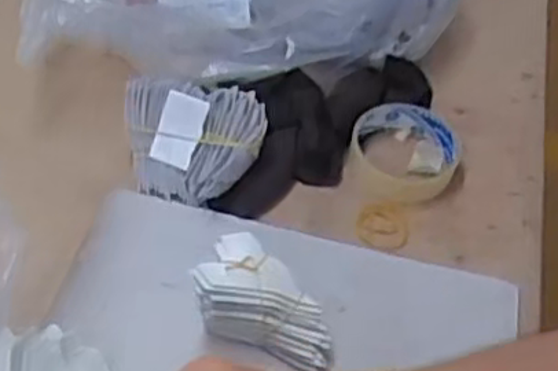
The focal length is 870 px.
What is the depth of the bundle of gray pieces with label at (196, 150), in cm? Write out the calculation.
Edges: (127, 129), (266, 129)
Actual size ≈ 10.4 cm
Size in pixels = 266 - 127 = 139 px
Distance from the camera = focal length * actual size / size in pixels = 870 * 10.4 / 139 = 65.1 cm
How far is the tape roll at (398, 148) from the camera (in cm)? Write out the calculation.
Edges: (349, 154), (460, 154)
Actual size ≈ 8.7 cm
Size in pixels = 460 - 349 = 111 px
Distance from the camera = focal length * actual size / size in pixels = 870 * 8.7 / 111 = 68.2 cm
